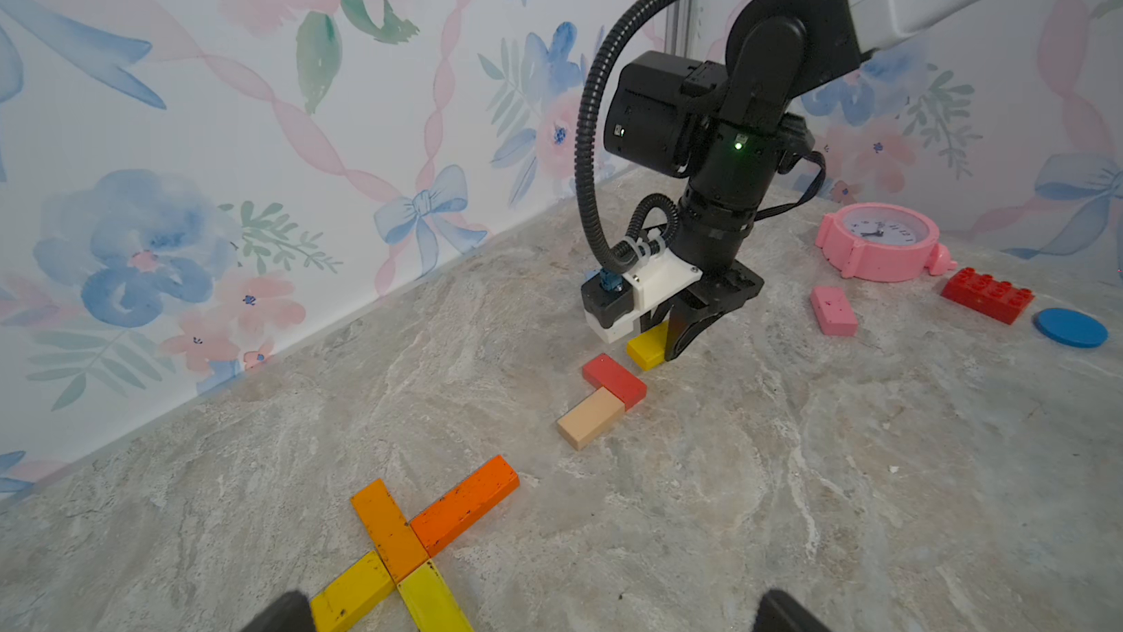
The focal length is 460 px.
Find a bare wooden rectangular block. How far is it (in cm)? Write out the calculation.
Pixel: (598, 412)
Edges: (565, 438), (618, 397)
Apparent span = sqrt((618 - 565)**2 + (438 - 397)**2) = 67 px
Real span ~ 6.2 cm
Distance = focal length * real span / apparent span = 460 * 6.2 / 67 = 42.6 cm
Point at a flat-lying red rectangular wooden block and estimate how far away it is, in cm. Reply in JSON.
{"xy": [493, 481], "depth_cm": 38.2}
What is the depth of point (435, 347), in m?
0.53
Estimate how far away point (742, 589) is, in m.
0.32
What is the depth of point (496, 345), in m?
0.52
